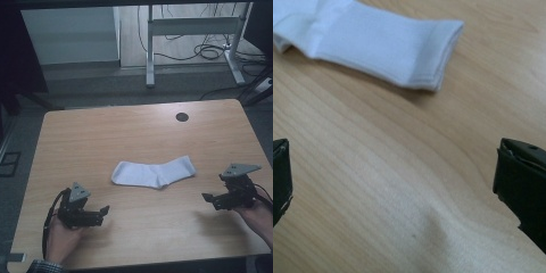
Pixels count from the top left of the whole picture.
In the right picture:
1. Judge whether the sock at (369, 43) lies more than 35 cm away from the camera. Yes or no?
no
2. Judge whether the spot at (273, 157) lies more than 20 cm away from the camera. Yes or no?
no
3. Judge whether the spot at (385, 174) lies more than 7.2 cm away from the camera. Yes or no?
yes
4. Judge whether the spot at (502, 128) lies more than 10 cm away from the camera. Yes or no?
yes
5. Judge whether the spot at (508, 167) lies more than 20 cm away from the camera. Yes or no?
no
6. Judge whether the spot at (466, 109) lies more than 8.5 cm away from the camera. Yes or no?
yes
